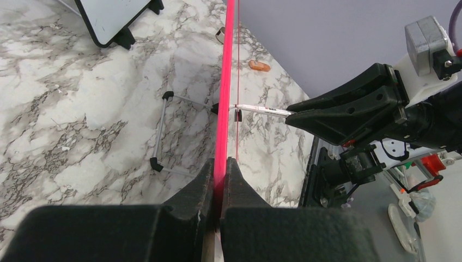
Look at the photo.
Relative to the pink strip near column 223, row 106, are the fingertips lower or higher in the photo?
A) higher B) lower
B) lower
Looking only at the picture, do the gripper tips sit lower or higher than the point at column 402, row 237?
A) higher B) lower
A) higher
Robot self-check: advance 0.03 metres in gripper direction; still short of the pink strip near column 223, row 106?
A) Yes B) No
B) No
